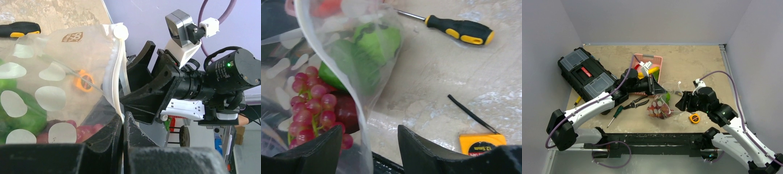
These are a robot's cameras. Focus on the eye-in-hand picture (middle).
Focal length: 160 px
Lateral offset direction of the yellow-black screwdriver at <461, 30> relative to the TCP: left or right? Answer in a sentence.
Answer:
Compared with the jaws, the yellow-black screwdriver at <461, 30> is off to the right.
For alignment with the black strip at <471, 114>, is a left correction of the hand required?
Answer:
Nope.
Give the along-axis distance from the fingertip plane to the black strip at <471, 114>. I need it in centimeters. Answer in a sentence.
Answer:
The along-axis distance from the fingertips to the black strip at <471, 114> works out to 7 cm.
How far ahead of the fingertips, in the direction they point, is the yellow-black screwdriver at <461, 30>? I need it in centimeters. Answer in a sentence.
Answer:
The approach-axis offset between the TCP and the yellow-black screwdriver at <461, 30> is 14 cm.
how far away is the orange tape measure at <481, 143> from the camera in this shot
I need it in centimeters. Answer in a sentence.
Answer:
In camera coordinates, the orange tape measure at <481, 143> has a depth of 22 cm.
